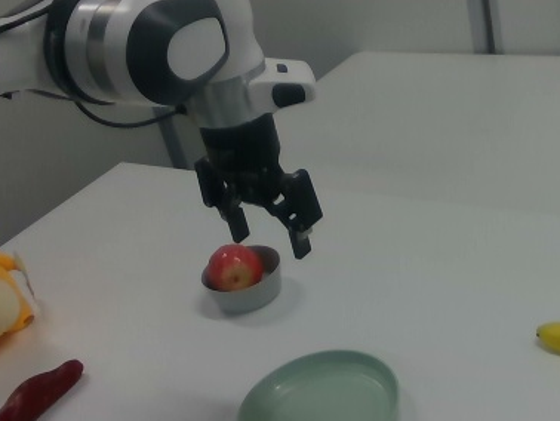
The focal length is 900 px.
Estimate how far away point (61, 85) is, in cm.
80.2
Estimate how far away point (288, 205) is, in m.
0.948
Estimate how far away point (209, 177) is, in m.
0.978
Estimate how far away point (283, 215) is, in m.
0.941
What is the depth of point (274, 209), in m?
0.937
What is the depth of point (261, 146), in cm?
90.6
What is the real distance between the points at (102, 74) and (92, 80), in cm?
1.7
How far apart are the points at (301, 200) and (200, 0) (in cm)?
22.6
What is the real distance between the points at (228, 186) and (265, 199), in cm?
4.8
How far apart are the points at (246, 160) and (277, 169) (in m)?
0.039
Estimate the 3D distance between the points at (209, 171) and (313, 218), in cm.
13.6
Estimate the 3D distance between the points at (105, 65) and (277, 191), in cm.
24.4
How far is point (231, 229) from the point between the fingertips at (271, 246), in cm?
5.0
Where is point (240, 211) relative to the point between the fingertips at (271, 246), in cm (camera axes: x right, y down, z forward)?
-3.7, -4.0, 1.0
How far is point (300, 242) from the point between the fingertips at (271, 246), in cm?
5.8
